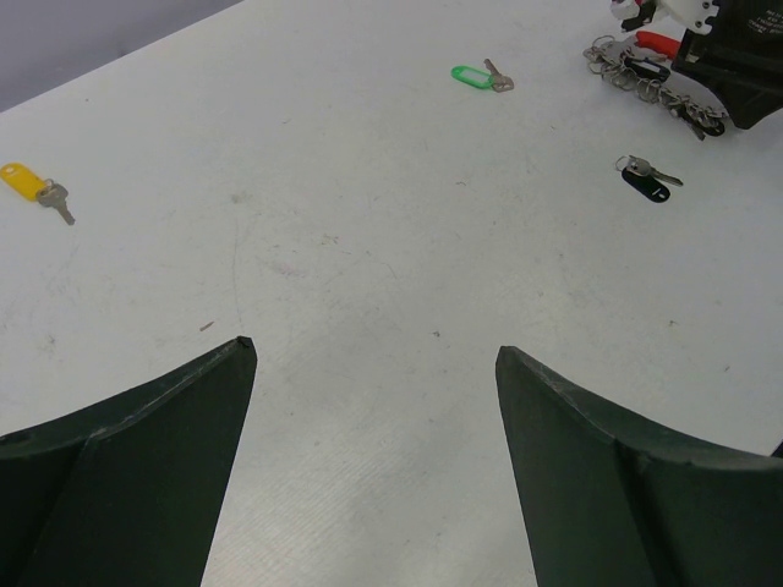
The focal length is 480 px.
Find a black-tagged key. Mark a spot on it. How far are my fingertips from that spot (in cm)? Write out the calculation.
Where the fingertips would meet: pixel (372, 354), depth ≈ 14.9 cm
Black-tagged key: pixel (651, 188), depth ≈ 44.2 cm
Ahead = object depth − fingertip depth = 44.2 − 14.9 = 29.3 cm
Right of the fingertips ≈ 24.8 cm
Down from the fingertips ≈ -11.9 cm
Distance = √(ahead² + right² + down²) = √(29.3² + 24.8² + (-11.9)²) = 40.2 cm
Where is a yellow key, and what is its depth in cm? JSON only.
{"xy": [31, 188], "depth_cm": 44.5}
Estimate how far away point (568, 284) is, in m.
0.400
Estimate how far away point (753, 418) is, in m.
0.348
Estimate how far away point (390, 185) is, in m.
0.450
